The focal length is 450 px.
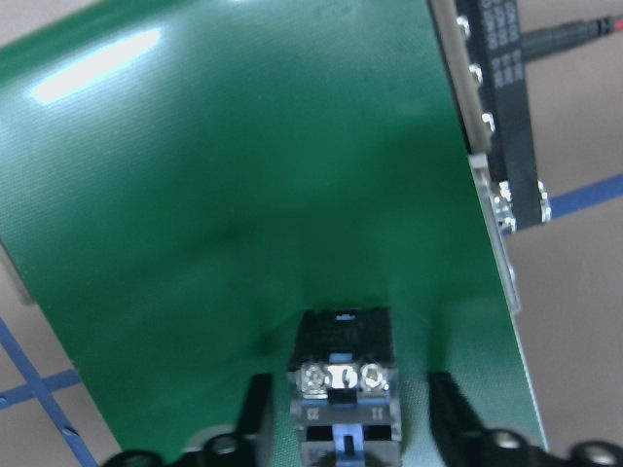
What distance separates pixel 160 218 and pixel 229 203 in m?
0.02

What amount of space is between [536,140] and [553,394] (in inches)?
5.20

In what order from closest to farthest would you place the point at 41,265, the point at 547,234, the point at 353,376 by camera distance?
the point at 353,376 → the point at 41,265 → the point at 547,234

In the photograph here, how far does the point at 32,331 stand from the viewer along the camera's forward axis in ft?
0.81

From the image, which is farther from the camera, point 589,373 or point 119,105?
point 589,373

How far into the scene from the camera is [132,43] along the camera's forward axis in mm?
129

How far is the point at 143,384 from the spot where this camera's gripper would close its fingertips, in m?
0.07

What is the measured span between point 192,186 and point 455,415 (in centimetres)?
10.2

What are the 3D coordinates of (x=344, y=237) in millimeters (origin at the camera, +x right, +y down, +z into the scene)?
(9, 1, 142)

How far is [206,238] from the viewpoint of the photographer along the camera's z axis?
0.477 ft

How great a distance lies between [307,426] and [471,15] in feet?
0.42

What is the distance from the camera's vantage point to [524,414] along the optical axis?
6.17 inches

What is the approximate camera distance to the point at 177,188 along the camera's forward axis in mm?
141

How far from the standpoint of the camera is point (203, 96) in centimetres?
13.2

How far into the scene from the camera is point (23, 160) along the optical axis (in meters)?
0.14

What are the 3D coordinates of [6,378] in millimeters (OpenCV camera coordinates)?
(-177, 82, 258)

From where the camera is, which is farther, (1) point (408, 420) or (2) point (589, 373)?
(2) point (589, 373)

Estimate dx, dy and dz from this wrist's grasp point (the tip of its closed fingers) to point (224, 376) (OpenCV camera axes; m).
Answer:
(-0.044, -0.007, 0.000)

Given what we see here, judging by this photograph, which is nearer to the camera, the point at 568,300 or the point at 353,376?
the point at 353,376

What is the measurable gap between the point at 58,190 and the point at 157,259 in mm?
37

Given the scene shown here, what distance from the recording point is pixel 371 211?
139mm

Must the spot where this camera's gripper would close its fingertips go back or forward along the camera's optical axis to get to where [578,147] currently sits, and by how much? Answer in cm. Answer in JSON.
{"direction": "forward", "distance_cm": 3.5}

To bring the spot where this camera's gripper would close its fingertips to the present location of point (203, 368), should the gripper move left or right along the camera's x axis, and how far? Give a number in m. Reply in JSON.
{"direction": "left", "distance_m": 0.052}

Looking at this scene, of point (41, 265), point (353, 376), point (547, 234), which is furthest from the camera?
point (547, 234)

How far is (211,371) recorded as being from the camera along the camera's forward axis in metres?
0.16

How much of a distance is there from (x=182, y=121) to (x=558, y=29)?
0.15m

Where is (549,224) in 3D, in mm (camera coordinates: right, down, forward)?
(108, -5, 207)
